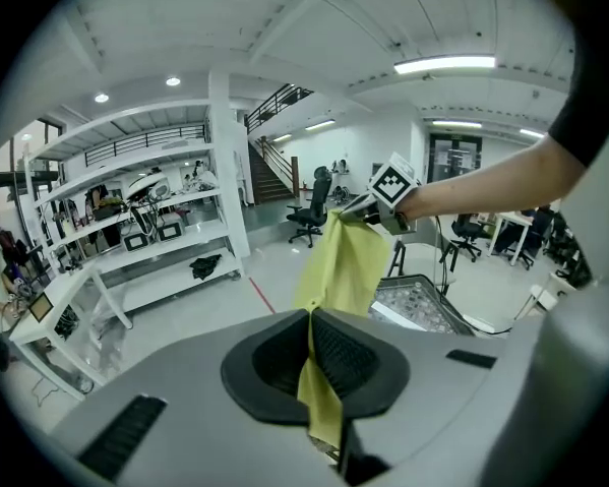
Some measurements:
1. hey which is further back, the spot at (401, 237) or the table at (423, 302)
The spot at (401, 237)
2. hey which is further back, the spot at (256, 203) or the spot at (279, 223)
The spot at (256, 203)
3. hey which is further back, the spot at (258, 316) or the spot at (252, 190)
The spot at (252, 190)
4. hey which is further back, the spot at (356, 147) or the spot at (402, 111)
The spot at (356, 147)
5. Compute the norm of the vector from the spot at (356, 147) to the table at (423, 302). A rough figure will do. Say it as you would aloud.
Four hundred thirty-seven centimetres
